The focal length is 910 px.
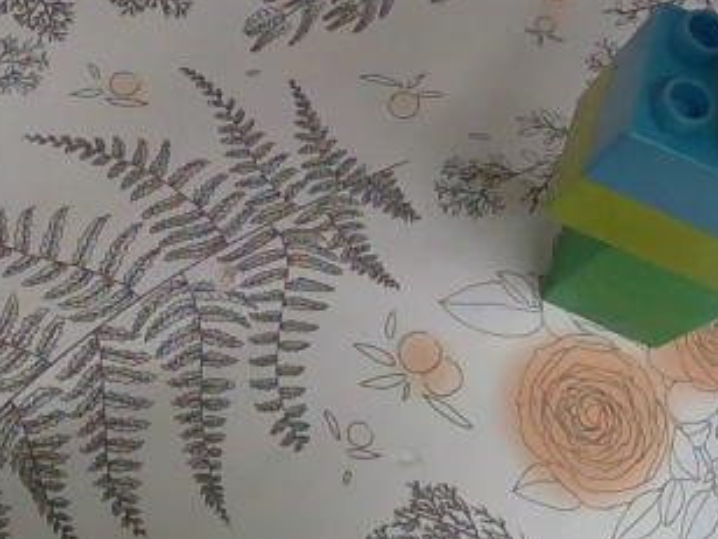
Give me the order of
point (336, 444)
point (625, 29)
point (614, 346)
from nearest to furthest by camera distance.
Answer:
point (336, 444), point (614, 346), point (625, 29)

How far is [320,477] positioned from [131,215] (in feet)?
0.247

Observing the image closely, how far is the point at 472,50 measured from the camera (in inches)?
9.91

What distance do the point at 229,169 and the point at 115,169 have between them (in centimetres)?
2.8

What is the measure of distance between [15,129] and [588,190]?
13.6 cm

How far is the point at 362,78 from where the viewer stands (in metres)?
0.242

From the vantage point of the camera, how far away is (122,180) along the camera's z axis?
21.8cm

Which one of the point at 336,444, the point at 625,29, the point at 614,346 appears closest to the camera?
the point at 336,444

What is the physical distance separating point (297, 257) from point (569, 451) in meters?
0.079

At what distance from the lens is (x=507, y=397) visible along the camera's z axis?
22.1cm

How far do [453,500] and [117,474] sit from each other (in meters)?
0.075

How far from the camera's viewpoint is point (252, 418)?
20.7 cm

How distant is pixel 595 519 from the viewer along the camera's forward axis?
21.6cm

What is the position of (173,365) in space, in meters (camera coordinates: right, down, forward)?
(-0.042, 0.022, 0.207)

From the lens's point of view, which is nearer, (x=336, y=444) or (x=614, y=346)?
(x=336, y=444)

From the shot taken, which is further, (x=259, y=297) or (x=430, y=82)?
(x=430, y=82)

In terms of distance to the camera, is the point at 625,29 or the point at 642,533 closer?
the point at 642,533

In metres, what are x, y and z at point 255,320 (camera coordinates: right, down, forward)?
(-0.025, 0.012, 0.214)

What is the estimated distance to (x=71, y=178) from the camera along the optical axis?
0.215m

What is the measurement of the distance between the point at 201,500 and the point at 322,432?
0.101 ft

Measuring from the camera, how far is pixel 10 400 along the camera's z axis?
196 millimetres

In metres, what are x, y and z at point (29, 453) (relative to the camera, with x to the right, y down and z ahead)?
(-0.071, 0.040, 0.194)

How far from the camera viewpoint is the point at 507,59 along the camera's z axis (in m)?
0.253
